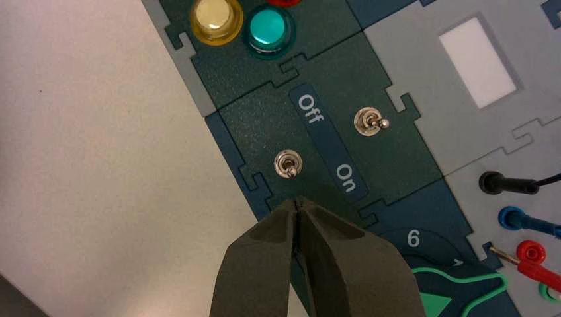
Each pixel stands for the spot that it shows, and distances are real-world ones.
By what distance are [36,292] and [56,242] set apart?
35mm

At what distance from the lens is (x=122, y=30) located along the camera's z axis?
17.8 cm

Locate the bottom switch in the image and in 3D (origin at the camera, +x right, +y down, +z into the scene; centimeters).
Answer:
(289, 164), at (0.8, 0.2, 16.7)

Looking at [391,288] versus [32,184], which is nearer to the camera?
[391,288]

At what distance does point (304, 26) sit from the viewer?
0.167 metres

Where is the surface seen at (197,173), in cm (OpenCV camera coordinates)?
(-4.8, 0.8, 17.3)

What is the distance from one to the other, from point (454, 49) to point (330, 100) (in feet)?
0.254

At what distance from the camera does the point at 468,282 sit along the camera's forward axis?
0.505ft

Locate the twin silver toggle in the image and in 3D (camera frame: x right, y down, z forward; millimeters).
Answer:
(368,121), at (53, -22, 163)

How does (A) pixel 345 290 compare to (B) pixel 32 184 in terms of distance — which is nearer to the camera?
(A) pixel 345 290

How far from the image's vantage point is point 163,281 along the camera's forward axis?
0.174 meters

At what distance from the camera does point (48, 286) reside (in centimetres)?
17.9

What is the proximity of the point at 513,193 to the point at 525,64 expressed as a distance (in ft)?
0.245

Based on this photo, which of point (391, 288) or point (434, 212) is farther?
point (434, 212)

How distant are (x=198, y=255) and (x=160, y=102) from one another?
0.322 ft

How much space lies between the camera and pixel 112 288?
177mm

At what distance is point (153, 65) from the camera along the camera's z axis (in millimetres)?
176

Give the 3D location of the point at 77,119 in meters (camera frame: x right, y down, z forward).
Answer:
(-0.128, -0.026, 0.180)

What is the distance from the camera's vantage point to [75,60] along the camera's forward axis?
0.593ft
